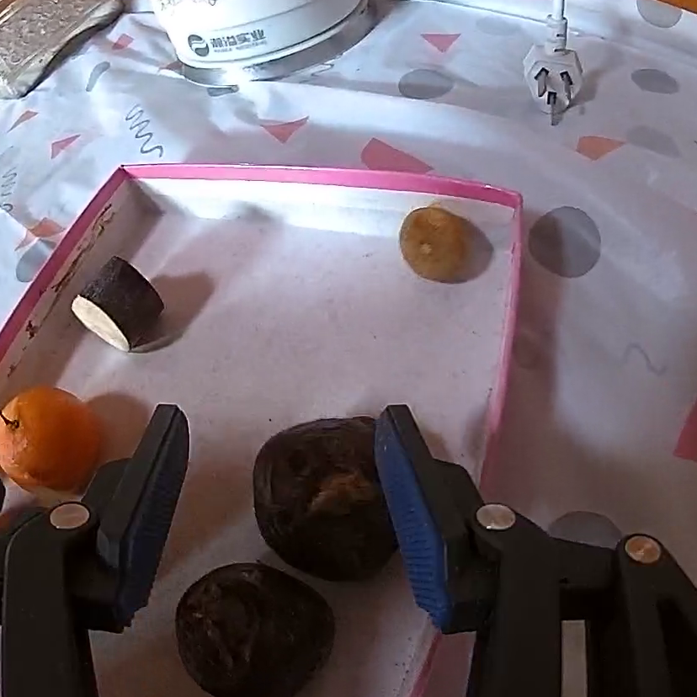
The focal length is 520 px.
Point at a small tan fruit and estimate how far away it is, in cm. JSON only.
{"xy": [432, 241], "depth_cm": 17.5}
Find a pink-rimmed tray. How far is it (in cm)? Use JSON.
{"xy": [507, 331], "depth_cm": 13.9}
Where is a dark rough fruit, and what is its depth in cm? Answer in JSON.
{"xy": [327, 494], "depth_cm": 12.7}
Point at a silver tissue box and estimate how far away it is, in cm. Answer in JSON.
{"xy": [30, 23], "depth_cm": 42.0}
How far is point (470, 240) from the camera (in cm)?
17.5
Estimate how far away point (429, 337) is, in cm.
17.4
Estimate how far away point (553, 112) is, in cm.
23.1
